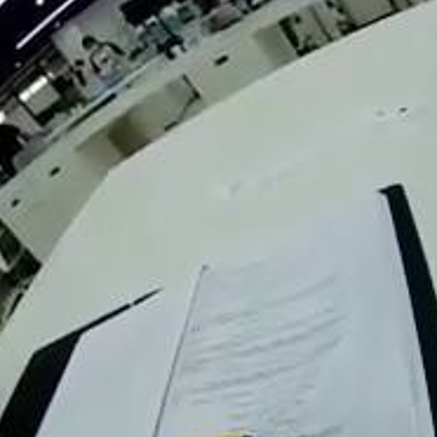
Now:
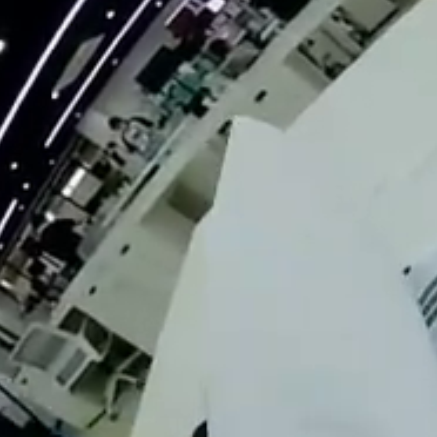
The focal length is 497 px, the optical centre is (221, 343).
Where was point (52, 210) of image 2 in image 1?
[5, 111]
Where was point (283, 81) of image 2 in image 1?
[246, 51]
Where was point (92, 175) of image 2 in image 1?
[53, 86]
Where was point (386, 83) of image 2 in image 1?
[299, 93]
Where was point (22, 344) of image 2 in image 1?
out of view
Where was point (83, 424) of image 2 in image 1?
out of view
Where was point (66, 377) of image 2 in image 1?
out of view
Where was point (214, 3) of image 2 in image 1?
out of view
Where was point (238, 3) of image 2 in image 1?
out of view
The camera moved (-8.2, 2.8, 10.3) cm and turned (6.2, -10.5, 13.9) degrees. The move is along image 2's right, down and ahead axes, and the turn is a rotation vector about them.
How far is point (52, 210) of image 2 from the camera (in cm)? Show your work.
Match in image 1: (5, 111)
Lens distortion: too large to triangulate
Depth by eye: about 570.1 cm
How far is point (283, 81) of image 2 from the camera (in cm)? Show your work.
Match in image 1: (246, 51)
Lens distortion: too large to triangulate
Depth by eye: about 208.0 cm
